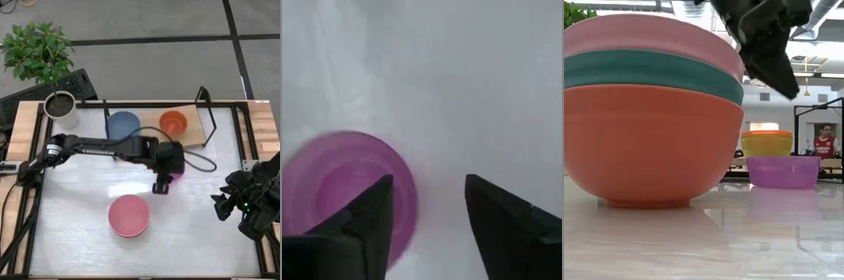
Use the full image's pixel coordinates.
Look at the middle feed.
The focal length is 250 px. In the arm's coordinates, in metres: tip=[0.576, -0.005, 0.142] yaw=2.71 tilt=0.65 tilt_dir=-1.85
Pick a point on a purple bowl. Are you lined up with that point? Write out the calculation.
Purple bowl: at (343, 190)
Where the gripper would land if lowered vertically: (434, 204)
Offset right in the picture: about -0.087 m
Offset up in the picture: about 0.013 m
Picture right, in the arm's axes = (cos(yaw), sin(yaw)) = (cos(2.71), sin(2.71)) = (-0.908, 0.418)
Picture up, in the arm's axes = (-sin(yaw), cos(yaw)) = (-0.418, -0.908)
Move = offset right * picture right + offset up * picture up = -0.087 * (-0.908, 0.418) + 0.013 * (-0.418, -0.908) = (0.074, -0.048) m
Goal = tip + move = (0.576, -0.005) + (0.074, -0.048) = (0.650, -0.053) m
Length of the move = sqrt(0.074^2 + (-0.048)^2) = 0.088 m
Lined up (within 0.02 m)? 0.088 >= 0.02, so no
